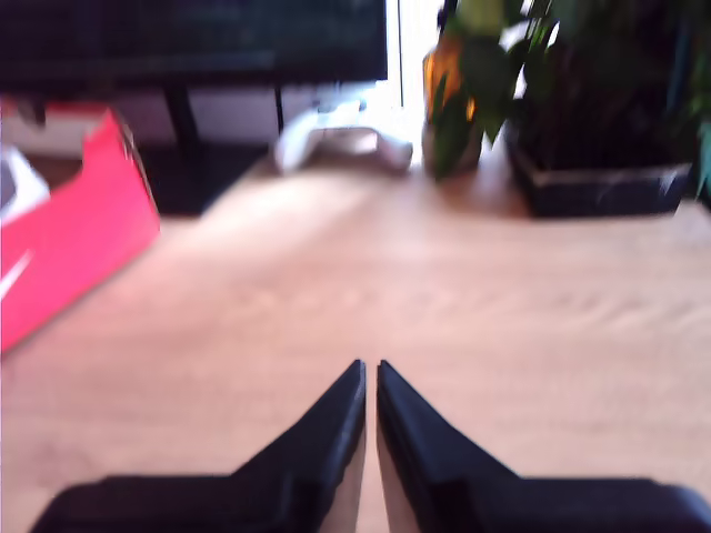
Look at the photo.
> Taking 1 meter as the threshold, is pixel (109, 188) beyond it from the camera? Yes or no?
No
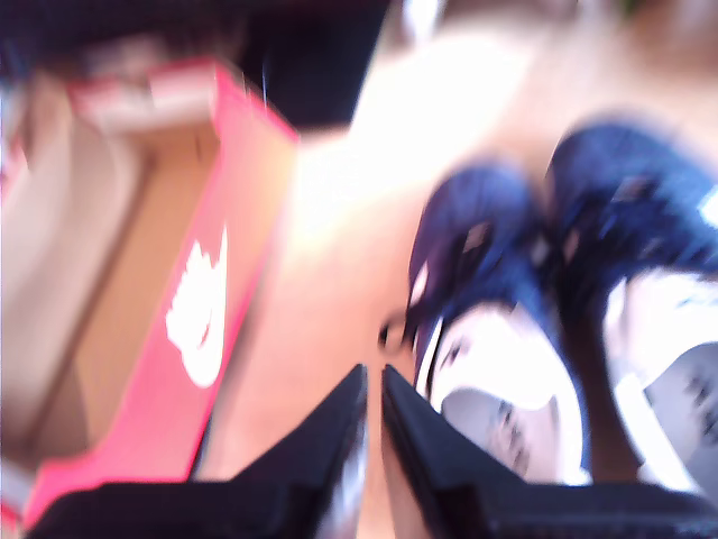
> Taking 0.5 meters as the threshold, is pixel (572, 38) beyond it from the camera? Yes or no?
No
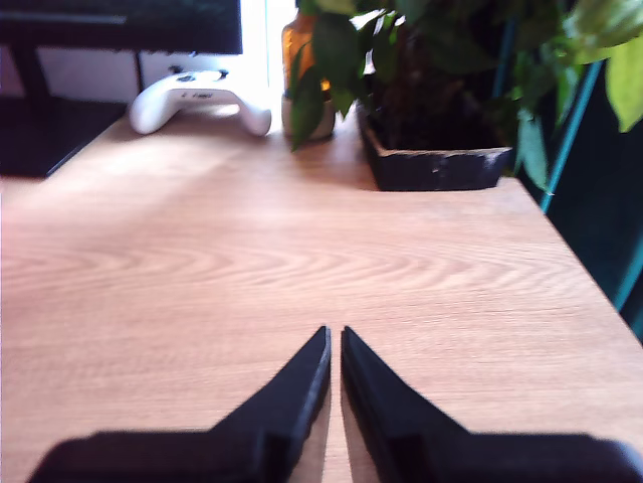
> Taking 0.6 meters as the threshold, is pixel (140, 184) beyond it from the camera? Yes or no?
No
